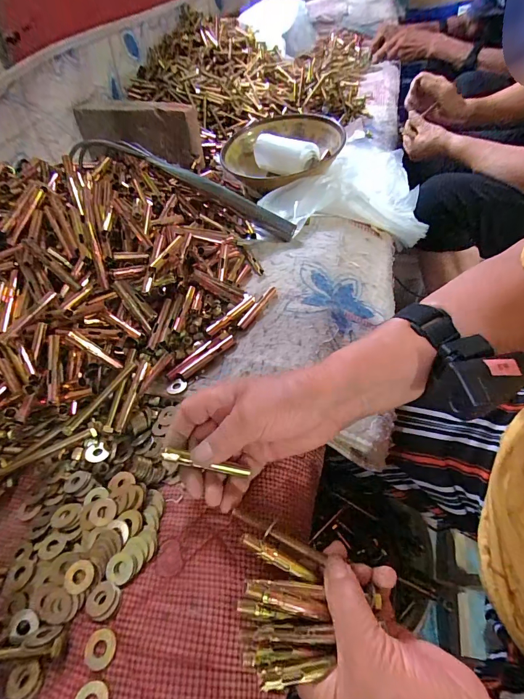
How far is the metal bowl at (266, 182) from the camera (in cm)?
57.3
